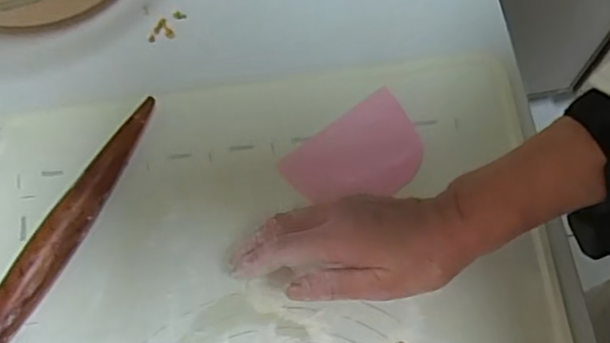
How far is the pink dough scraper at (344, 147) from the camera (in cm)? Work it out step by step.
Edges: (305, 198), (413, 123)
Real size ≈ 10.6 cm
Size in pixels = √((413 - 305)² + (198 - 123)²) = 131 px
Focal length ≈ 580 px
Distance from the camera = focal length · real size / size in pixels = 580 · 10.6 / 131 = 46.9 cm
